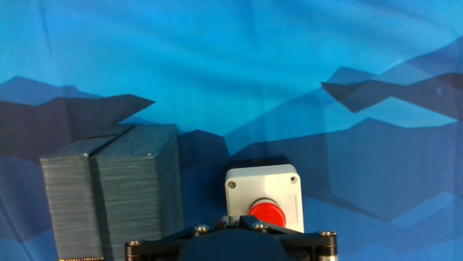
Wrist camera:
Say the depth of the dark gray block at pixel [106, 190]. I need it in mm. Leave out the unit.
222
